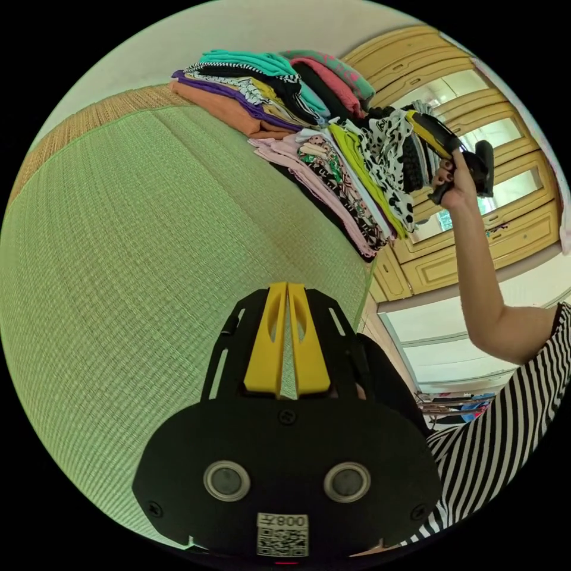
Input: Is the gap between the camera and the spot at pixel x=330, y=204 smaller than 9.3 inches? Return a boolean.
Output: false
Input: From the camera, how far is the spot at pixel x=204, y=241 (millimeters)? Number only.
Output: 276
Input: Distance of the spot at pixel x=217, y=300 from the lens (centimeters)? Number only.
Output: 27.3
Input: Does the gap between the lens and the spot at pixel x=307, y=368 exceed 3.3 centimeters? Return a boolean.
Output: true
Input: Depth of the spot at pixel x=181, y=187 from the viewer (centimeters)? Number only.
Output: 26.3
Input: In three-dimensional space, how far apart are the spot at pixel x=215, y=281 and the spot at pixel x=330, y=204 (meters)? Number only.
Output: 0.395
